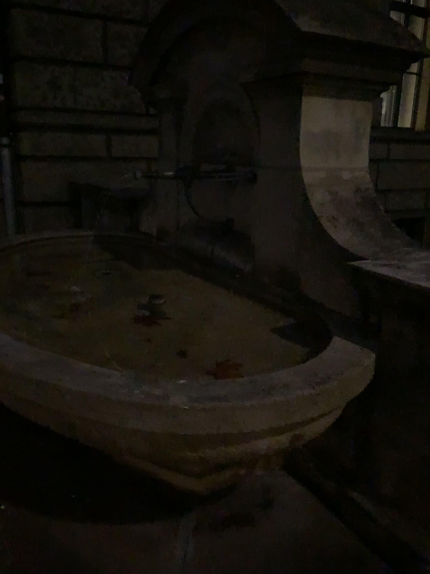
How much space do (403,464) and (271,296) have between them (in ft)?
3.11

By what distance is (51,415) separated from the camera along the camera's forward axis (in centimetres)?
153

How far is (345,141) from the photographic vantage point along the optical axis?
2152 mm

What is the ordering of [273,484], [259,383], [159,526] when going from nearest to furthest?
[259,383]
[159,526]
[273,484]

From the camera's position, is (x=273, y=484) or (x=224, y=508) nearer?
(x=224, y=508)

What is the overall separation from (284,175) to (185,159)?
3.61ft

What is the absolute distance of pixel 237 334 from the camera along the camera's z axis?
108 inches

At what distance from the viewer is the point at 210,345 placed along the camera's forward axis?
3064 millimetres

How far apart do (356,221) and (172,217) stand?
1.59 m

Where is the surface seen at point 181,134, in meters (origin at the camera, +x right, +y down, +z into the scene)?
(-0.21, -0.93, 3.03)

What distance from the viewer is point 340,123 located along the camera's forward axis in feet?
6.96

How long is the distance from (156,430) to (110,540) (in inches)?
31.0

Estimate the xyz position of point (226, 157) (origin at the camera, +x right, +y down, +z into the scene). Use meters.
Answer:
(0.07, -0.70, 2.72)

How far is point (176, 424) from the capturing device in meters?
1.28

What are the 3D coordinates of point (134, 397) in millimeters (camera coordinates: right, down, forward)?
(-216, 314, 1295)

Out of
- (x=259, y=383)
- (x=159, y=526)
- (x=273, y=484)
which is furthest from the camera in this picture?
(x=273, y=484)

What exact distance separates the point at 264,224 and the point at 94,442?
1.29 metres

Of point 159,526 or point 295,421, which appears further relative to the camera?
point 159,526

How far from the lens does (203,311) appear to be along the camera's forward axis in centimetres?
312

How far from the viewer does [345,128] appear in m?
2.14

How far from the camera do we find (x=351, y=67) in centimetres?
194

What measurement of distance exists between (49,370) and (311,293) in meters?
1.13

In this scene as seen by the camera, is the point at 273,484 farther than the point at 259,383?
Yes
